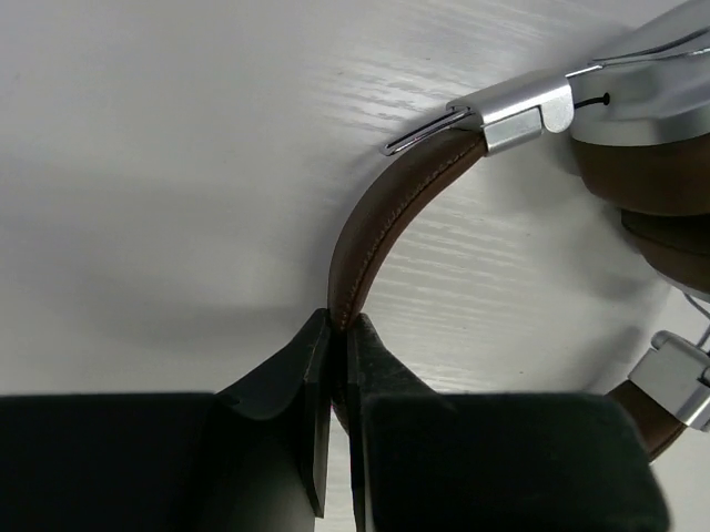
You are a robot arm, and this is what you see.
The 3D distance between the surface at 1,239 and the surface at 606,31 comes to 22 centimetres.
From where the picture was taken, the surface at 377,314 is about 17 centimetres away.
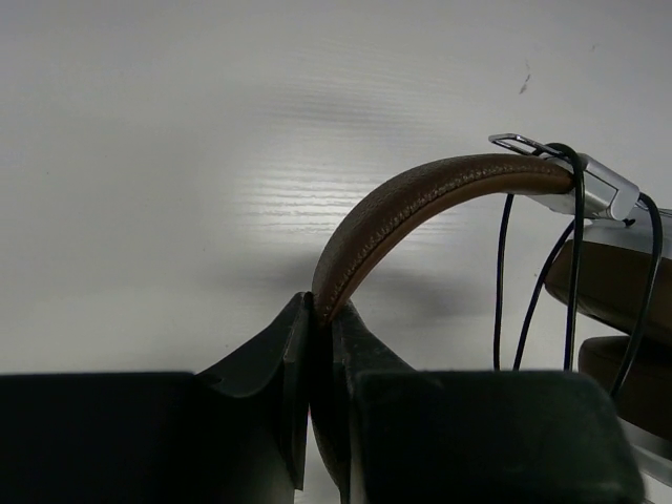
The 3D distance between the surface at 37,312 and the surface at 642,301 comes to 28 centimetres.
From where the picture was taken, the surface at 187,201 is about 25 centimetres away.
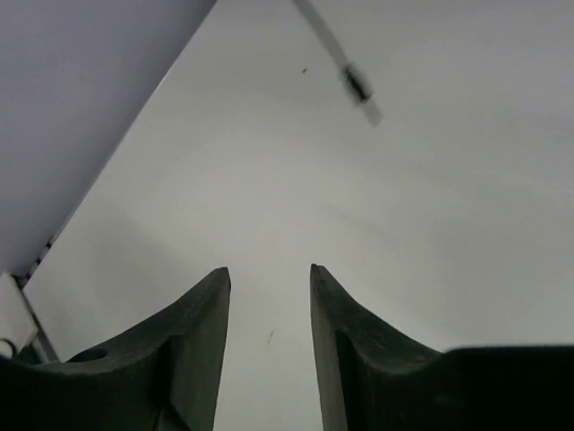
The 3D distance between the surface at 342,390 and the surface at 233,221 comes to 37 centimetres.
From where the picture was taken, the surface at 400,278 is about 31 centimetres away.
